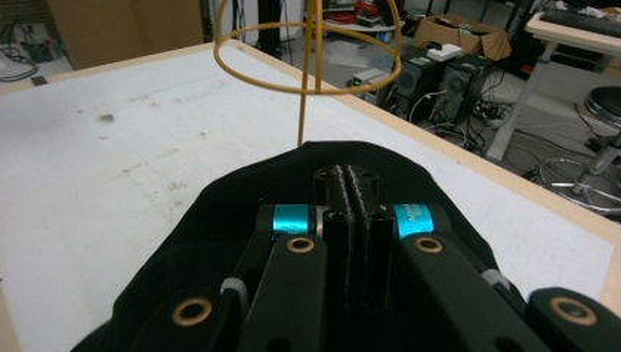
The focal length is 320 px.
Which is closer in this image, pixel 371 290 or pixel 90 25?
pixel 371 290

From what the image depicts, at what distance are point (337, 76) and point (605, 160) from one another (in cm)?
157.7

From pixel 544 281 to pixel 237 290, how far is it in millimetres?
377

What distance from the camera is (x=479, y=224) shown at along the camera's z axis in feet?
1.249

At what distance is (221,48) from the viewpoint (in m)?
0.760

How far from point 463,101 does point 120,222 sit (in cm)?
174.7

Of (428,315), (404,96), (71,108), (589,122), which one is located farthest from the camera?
(589,122)

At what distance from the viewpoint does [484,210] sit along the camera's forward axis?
0.399 metres

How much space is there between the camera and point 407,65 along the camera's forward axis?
1591 mm

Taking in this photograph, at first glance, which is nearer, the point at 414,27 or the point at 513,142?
the point at 513,142

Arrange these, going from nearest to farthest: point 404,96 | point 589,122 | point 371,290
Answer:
point 371,290
point 404,96
point 589,122

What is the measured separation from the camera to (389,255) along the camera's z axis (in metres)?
0.082

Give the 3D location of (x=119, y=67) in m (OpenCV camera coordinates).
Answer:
(-0.401, -0.228, 0.669)

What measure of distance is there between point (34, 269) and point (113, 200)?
97mm

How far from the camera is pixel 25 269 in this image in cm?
29.6

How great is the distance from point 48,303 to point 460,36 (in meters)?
2.690

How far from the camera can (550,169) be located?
153.6 centimetres

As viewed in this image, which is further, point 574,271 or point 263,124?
point 263,124

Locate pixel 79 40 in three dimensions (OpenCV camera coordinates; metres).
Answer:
(-1.259, -0.737, 1.733)

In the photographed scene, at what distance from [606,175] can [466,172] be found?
1.526m

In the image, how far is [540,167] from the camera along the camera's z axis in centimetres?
142.5

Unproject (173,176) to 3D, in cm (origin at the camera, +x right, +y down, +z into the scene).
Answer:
(-17.2, 0.1, 40.4)

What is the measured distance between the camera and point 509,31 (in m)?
2.475
